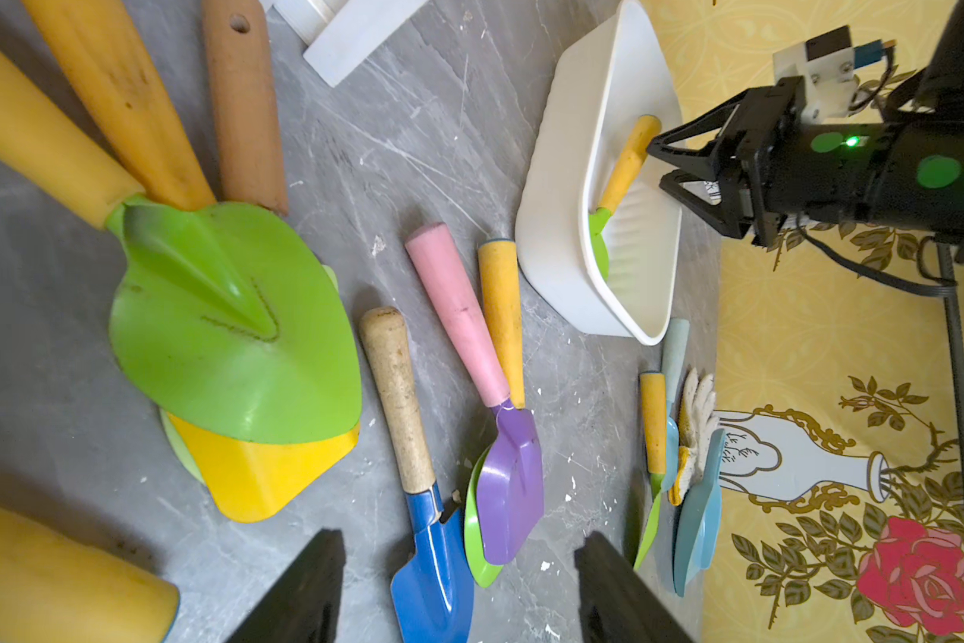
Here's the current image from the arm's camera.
**If the picture were flipped upside down, would the purple shovel located at x=511, y=480 be below the pink handle located at x=435, y=257?**
no

**Sideways bump of the yellow handle located at x=35, y=138 with the gripper: trailing edge is right or left, camera view?**
right

**If you walked around to the far side and faced the camera, would the yellow handle located at x=35, y=138 be on your right or left relative to the blue shovel located at x=432, y=587?**
right

**Would the camera flash's light be weaker by the time it reached the pink handle located at x=435, y=257 than at the yellow handle located at x=35, y=138?**
yes

